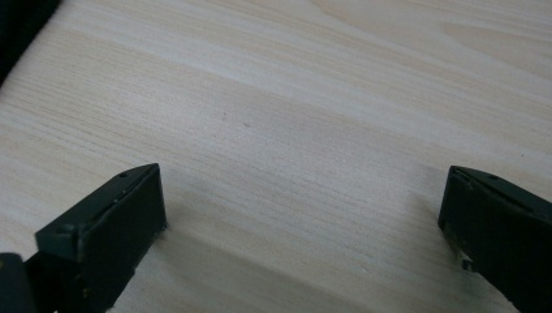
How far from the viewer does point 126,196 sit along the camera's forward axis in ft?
0.216

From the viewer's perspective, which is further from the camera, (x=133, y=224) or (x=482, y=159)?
(x=482, y=159)

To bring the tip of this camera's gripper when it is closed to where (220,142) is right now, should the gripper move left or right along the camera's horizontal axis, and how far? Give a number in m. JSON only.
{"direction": "left", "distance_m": 0.030}

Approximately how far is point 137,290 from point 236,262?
0.107 ft

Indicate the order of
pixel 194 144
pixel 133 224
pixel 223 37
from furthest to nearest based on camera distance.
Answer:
pixel 223 37
pixel 194 144
pixel 133 224

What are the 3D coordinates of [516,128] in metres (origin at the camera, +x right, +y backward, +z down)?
(0.097, -0.113, -0.011)

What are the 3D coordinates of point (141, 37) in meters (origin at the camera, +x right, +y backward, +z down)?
(-0.064, -0.134, -0.056)

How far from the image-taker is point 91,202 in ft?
0.200

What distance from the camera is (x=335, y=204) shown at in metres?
0.102

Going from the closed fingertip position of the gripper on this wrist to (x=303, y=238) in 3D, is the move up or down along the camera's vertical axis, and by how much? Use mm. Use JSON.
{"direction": "down", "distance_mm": 22}

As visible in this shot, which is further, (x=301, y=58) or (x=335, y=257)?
(x=301, y=58)

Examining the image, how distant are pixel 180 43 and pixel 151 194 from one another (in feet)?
0.278

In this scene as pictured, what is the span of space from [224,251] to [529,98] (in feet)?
0.455

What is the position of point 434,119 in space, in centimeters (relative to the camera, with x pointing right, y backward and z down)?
(6.5, -11.5, -1.5)

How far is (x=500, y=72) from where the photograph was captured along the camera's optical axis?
125mm

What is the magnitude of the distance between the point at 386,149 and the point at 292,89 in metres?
0.046

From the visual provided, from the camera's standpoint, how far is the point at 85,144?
0.364 feet

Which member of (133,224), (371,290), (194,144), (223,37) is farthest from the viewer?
(223,37)

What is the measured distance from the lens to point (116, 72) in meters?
0.125

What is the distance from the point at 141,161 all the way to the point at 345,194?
7.8cm

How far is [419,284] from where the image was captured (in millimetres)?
91

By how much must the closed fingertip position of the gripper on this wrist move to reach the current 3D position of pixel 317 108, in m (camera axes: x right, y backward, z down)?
(0.008, -0.005, -0.026)

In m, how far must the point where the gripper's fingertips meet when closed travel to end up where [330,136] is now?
0.019

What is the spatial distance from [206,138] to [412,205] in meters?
0.081

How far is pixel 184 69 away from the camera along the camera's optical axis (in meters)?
0.126

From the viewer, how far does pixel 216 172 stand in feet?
0.349

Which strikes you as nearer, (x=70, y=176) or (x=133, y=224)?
(x=133, y=224)
